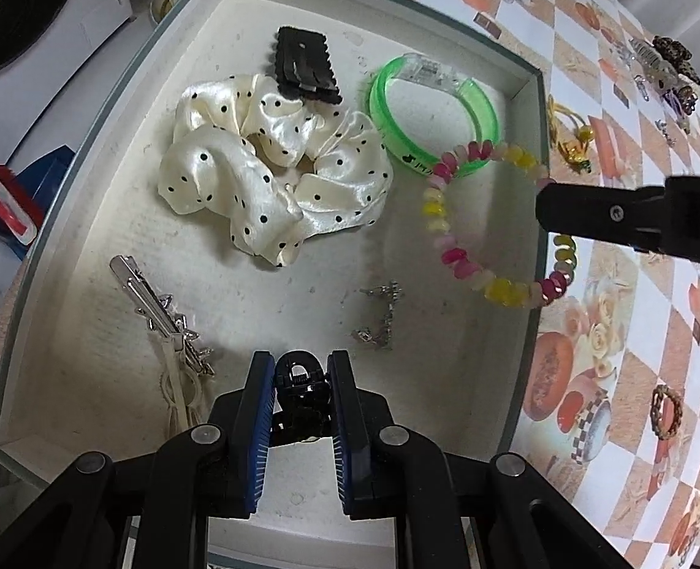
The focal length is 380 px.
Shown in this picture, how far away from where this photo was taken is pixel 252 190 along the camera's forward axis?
0.116 metres

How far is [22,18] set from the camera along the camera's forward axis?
0.372 m

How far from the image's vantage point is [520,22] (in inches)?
10.07

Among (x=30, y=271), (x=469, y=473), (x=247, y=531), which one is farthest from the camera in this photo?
(x=247, y=531)

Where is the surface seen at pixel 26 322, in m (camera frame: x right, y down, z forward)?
(-0.127, 0.017, 0.109)

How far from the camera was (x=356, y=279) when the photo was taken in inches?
6.74

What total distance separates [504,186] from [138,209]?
198mm

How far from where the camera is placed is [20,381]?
108mm

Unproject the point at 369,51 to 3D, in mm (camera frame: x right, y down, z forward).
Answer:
(15, -139, 196)

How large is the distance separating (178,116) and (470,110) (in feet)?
0.548

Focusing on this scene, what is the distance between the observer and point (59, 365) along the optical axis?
0.429 feet

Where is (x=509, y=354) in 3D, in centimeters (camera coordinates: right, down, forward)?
(7.7, 3.4, 16.9)

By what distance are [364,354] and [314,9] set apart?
207mm

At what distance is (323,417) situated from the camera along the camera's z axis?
109 millimetres

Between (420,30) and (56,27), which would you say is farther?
(56,27)

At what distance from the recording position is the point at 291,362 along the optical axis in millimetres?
123

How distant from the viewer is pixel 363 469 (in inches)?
2.80

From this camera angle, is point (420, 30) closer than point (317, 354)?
No

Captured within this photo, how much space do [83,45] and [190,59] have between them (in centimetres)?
82.5

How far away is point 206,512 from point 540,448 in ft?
0.664

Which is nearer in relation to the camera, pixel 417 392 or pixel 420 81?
pixel 417 392

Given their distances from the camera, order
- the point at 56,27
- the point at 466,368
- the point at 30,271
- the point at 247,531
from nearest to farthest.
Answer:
the point at 30,271
the point at 247,531
the point at 466,368
the point at 56,27

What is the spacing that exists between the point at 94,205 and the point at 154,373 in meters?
0.081
